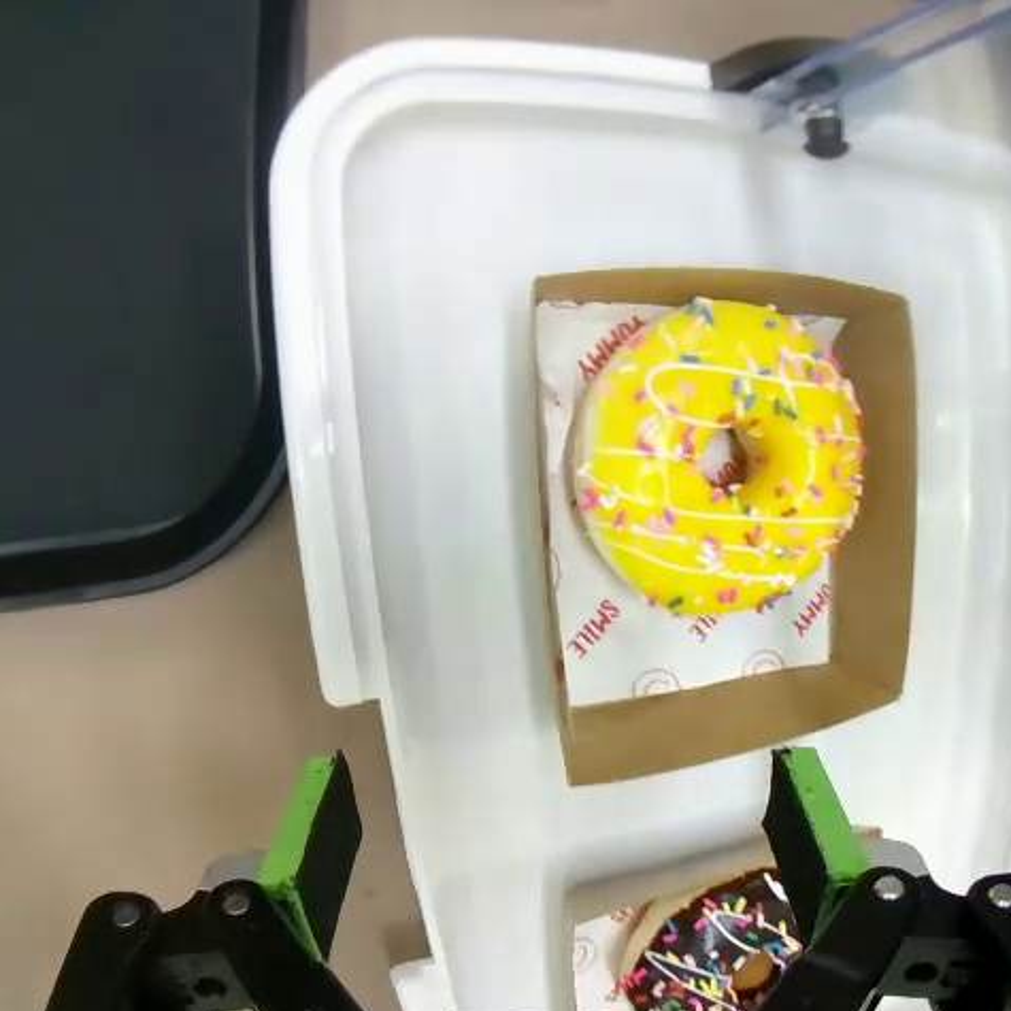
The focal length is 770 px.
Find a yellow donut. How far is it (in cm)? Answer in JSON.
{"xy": [703, 548], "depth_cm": 21.4}
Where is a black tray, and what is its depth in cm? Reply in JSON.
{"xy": [107, 441], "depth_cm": 18.4}
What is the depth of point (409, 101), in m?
0.180
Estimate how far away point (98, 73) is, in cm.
16.3
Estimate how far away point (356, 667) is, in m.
0.197
